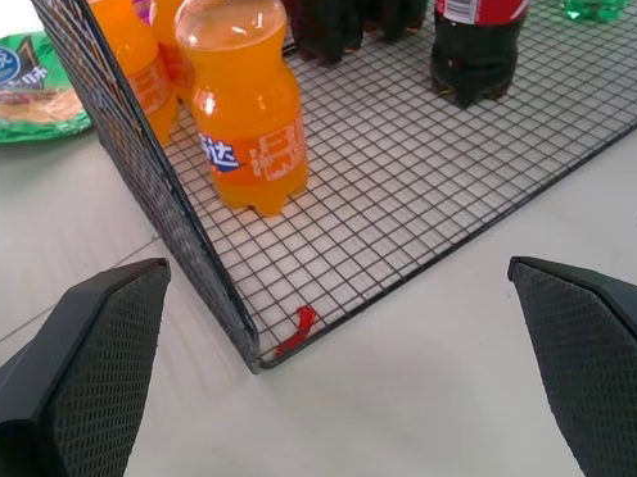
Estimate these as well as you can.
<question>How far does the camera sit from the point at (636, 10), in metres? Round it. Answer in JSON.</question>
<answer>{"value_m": 0.44}</answer>
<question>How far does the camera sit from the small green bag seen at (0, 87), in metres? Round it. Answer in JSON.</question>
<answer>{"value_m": 0.42}</answer>
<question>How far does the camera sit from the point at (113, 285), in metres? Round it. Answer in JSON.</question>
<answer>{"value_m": 0.08}</answer>
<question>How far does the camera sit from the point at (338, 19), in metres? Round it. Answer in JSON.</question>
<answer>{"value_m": 0.39}</answer>
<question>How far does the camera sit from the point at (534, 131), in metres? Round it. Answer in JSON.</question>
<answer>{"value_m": 0.34}</answer>
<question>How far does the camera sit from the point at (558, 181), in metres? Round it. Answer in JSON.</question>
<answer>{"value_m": 0.31}</answer>
